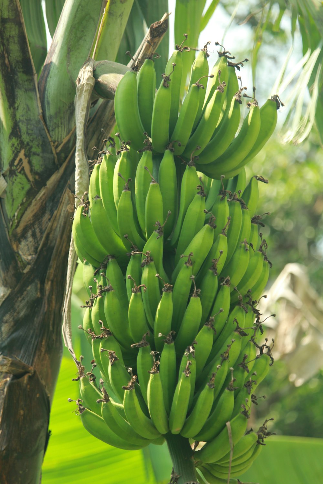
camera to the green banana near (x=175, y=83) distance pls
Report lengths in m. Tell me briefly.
Close to 1.136 meters.
